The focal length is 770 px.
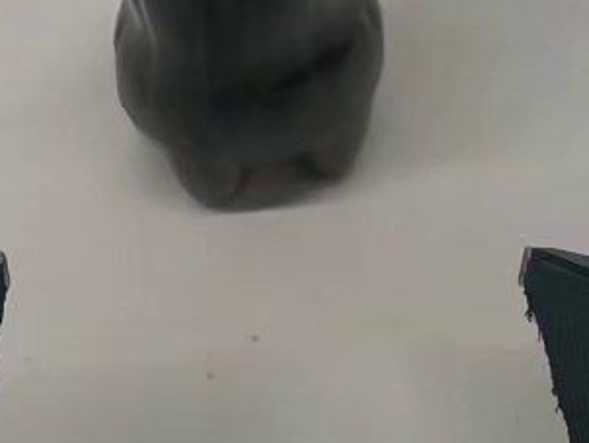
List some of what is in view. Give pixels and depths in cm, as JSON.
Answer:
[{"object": "bottle", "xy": [246, 26], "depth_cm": 13.5}]

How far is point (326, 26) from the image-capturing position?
145 millimetres

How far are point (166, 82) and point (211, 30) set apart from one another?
0.054ft

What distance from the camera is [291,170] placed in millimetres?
177

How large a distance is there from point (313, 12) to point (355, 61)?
0.019 m

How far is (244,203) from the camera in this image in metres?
0.174

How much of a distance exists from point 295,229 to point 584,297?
84 mm

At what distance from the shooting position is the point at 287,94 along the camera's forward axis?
0.148 m

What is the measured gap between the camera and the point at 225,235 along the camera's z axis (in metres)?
0.169

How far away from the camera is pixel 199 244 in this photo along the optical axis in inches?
6.59

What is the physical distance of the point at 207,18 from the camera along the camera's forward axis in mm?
133

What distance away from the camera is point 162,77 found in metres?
0.145

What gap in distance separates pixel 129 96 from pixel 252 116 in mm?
27

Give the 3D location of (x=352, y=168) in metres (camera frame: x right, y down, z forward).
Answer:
(0.013, -0.012, 0.179)

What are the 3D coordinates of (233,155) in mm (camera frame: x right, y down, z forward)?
(-13, -13, 155)
